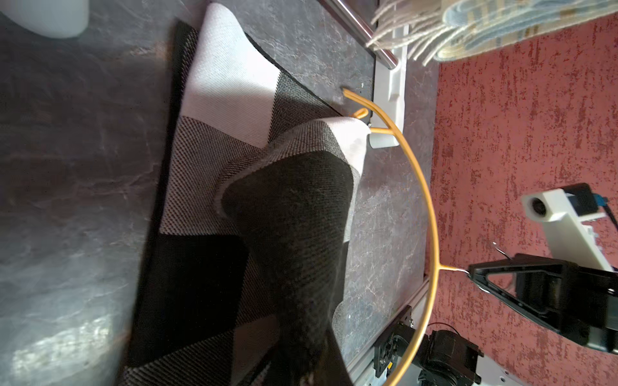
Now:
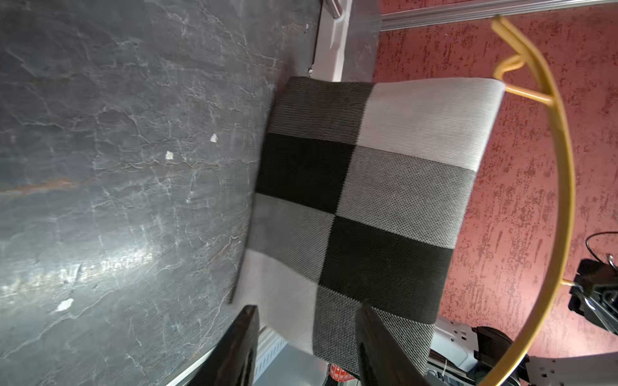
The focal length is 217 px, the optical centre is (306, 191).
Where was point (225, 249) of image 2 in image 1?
hidden
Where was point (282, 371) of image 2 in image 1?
out of view
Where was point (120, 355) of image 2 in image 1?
out of view
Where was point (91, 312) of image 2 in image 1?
out of view
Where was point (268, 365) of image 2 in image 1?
out of view
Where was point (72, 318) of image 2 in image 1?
out of view
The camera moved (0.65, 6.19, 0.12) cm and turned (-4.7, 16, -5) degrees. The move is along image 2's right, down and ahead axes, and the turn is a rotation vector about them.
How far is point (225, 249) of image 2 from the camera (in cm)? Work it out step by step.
Match in image 1: hidden, so can't triangulate
Depth: about 25.8 cm
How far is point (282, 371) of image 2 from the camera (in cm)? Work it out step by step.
Match in image 1: out of view, so can't triangulate
Depth: about 47.0 cm
